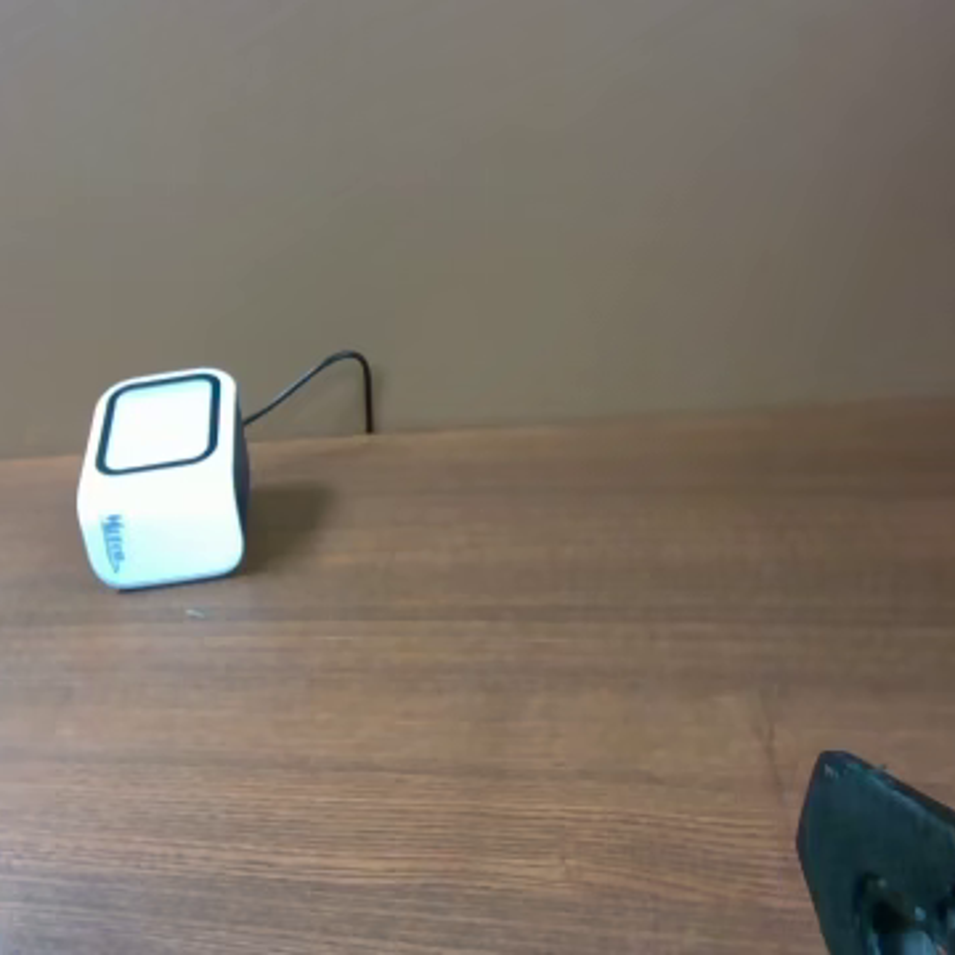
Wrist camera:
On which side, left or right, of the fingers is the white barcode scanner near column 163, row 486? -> Pretty sure it's left.
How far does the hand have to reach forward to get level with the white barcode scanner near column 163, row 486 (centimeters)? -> About 35.7 centimeters, forward only.
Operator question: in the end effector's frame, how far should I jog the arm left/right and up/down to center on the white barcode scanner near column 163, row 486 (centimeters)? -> Shift 12.6 centimeters left and 13.1 centimeters down.
